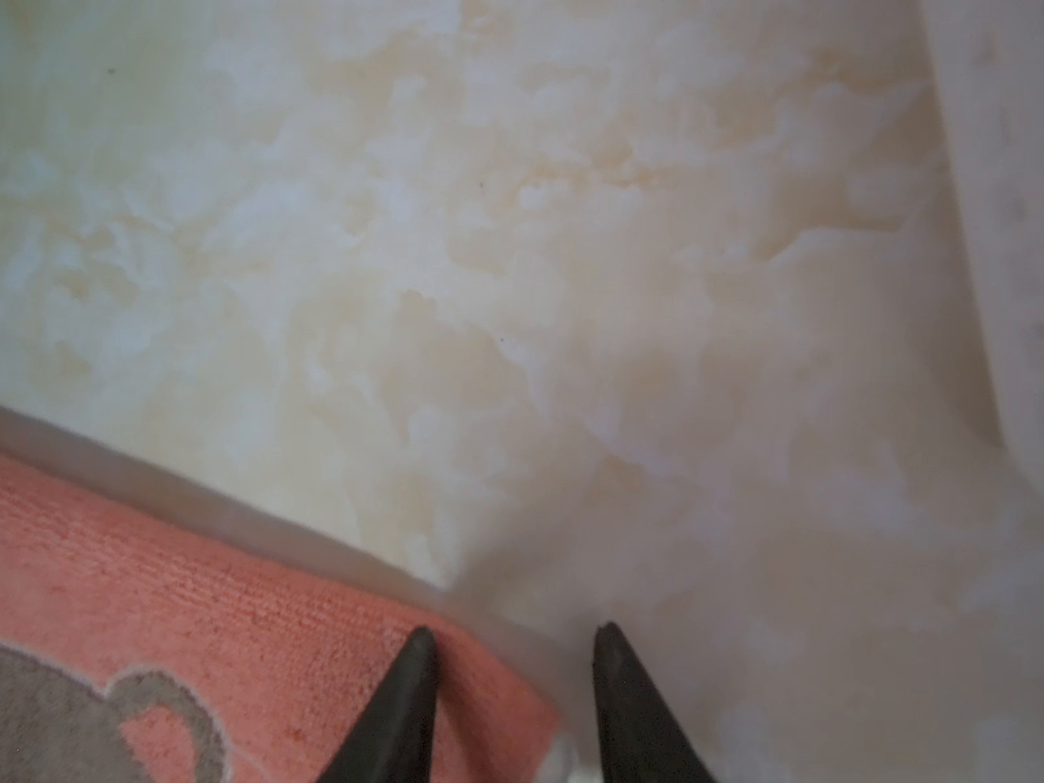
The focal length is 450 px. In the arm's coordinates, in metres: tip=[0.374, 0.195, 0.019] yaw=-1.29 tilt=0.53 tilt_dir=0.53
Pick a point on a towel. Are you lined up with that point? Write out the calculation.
Towel: at (101, 655)
Spot straight below the gripper: (510, 635)
Error right in the picture ≈ -0.101 m
Error up in the picture ≈ -0.007 m
Picture right, in the arm's axes = (cos(yaw), sin(yaw)) = (cos(-1.29), sin(-1.29)) = (0.277, -0.961)
Picture up, in the arm's axes = (-sin(yaw), cos(yaw)) = (0.961, 0.277)
Move = error right × picture right + error up × picture up = -0.101 × (0.277, -0.961) + (-0.007) × (0.961, 0.277) = (-0.035, 0.095) m
Goal = tip + move = (0.374, 0.195) + (-0.035, 0.095) = (0.339, 0.290) m
Distance to move = √((-0.035)² + 0.095²) = 0.101 m
Lined up (within 0.02 m)? 0.101 ≥ 0.02, so no
